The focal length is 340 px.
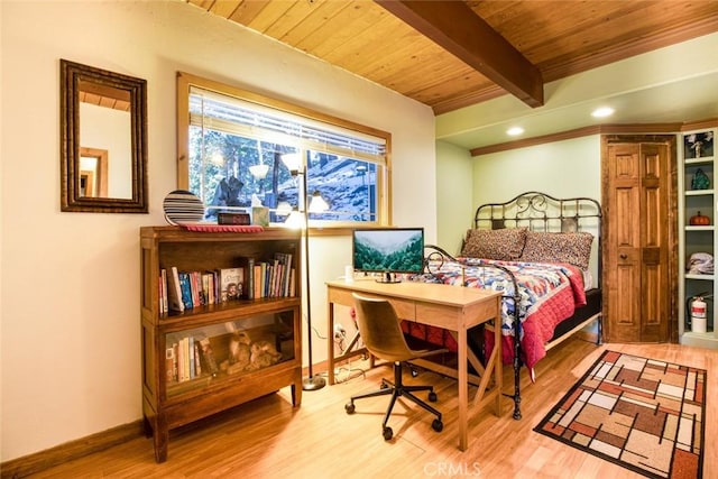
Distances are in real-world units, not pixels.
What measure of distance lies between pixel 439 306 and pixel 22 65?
7.93ft

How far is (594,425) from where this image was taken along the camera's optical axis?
2.04m

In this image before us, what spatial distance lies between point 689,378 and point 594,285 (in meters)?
1.16

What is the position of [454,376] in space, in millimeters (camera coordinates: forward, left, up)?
(2279, -634, -905)

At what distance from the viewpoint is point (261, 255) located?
8.14ft

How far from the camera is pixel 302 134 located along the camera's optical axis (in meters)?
2.80

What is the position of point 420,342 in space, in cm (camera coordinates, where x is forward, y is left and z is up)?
(263, -47, -79)

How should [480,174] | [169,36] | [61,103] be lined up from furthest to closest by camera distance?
1. [480,174]
2. [169,36]
3. [61,103]

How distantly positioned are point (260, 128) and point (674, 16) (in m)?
2.90

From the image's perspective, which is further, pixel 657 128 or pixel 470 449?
pixel 657 128

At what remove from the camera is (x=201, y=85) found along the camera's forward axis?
220 cm

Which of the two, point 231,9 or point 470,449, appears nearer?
point 470,449

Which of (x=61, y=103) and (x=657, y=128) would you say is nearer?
(x=61, y=103)

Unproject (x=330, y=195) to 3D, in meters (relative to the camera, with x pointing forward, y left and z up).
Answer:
(3.12, 0.26, 0.40)

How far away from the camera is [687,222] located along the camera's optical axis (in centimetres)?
361

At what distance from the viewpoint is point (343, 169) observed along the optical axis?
323 centimetres

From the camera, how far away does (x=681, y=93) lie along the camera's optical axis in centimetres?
276

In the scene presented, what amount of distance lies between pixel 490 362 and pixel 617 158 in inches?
116

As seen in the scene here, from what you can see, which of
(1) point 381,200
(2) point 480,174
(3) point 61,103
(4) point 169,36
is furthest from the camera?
(2) point 480,174

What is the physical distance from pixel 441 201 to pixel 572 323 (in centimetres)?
191

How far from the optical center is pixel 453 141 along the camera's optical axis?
14.0ft

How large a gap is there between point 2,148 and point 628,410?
3.78 metres

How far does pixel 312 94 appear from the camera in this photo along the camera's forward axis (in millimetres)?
2826
